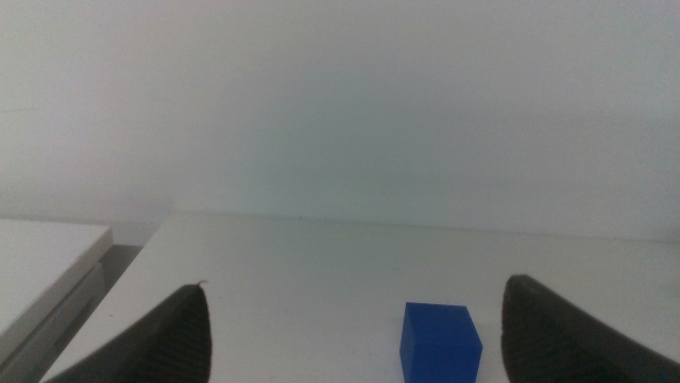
The distance separating the blue cube seen at <440, 351> from the fingertips is 256 mm.
